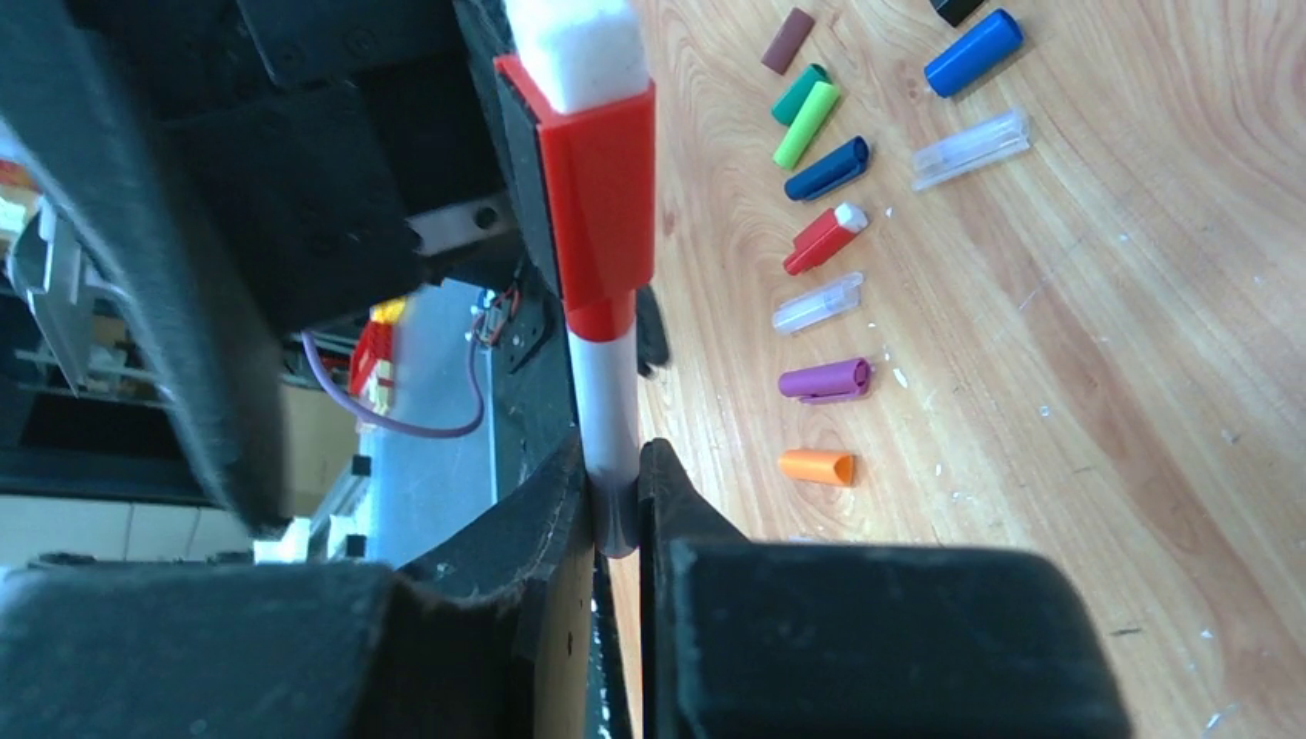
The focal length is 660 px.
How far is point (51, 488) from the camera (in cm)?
353.7
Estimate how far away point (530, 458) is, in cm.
49.2
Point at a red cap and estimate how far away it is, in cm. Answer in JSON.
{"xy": [596, 142], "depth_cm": 6.0}
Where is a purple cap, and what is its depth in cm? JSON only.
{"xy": [832, 384], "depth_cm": 26.4}
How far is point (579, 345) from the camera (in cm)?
8.8
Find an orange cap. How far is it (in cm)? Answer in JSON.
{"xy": [809, 465], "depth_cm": 26.6}
